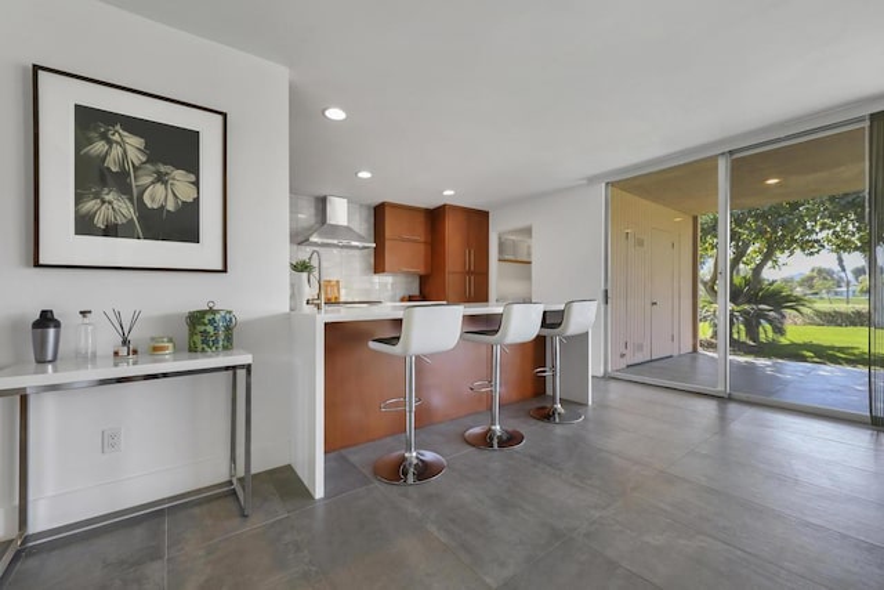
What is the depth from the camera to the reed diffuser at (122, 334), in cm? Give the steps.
Edges: (118, 309), (118, 357)
Physical span parallel to the image plane ≈ 21.9 cm
Span in the image = 357 - 309 = 48 px
Focal length ≈ 360 px
Depth = focal length * physical span / span in the image = 360 * 21.9 / 48 = 164.2 cm
